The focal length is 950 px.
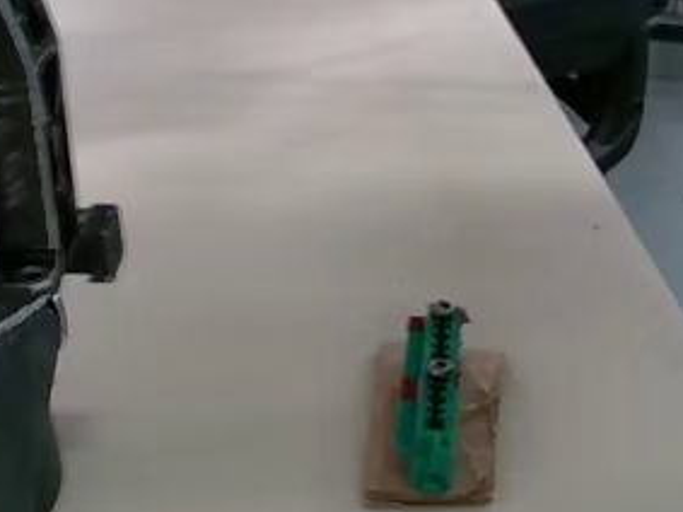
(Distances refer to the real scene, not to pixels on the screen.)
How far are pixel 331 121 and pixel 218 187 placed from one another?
58mm

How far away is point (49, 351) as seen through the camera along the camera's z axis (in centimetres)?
9.7

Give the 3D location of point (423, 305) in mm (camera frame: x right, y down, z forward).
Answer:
(21, 13, 255)

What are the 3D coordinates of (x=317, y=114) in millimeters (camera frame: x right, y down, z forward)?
(-9, -51, 347)

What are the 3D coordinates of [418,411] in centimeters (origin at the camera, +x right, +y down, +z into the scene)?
(1.6, 3.2, 20.1)

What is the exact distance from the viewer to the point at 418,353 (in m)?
0.22

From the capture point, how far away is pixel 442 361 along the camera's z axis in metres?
0.21

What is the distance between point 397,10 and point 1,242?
311 mm

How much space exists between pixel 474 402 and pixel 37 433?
14.2 centimetres

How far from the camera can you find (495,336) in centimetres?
24.5

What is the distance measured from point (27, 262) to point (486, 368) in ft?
0.38

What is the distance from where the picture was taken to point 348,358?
238 mm

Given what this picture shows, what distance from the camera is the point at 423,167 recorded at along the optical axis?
1.041ft

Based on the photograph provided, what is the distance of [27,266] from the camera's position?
0.16 m

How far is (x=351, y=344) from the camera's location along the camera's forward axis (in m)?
0.24

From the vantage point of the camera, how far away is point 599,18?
0.91 metres

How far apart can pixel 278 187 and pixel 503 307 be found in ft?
0.29
